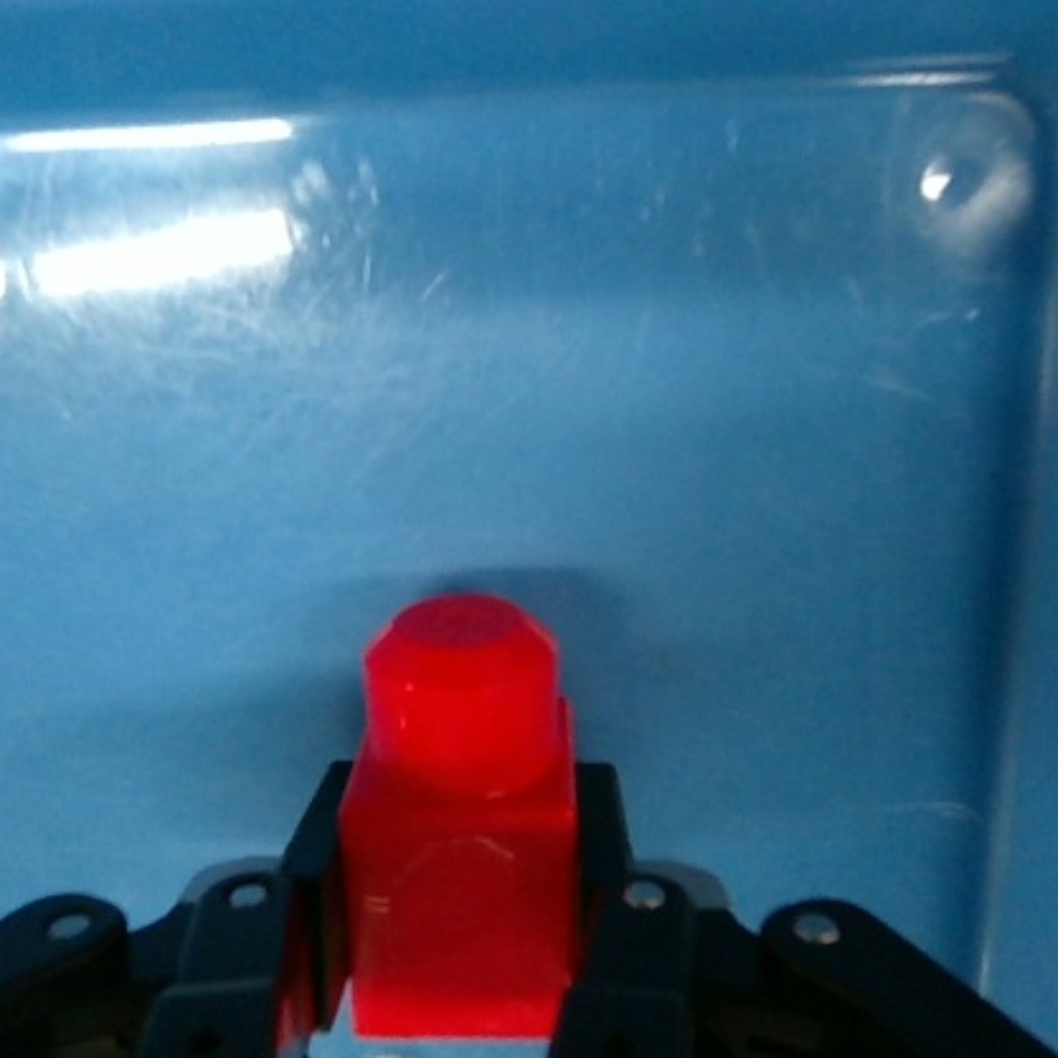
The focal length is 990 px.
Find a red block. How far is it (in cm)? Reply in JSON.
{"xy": [457, 805], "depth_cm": 13.0}
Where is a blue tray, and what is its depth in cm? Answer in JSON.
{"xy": [780, 275], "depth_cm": 14.3}
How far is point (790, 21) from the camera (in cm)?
12.0
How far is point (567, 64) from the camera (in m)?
0.128
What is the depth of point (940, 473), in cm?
15.1
